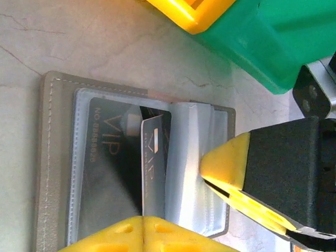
In the left-right direction, how far is the card holder at x=55, y=173 from the fingers? Answer: left by 3.7 cm
How far is it, along the gripper's heading, from the fingertips to the credit cards at x=154, y=166? Answer: approximately 4.9 cm
How far must the arm move sideways so the gripper is aligned with the credit cards at x=154, y=166? Answer: right by 0.7 cm
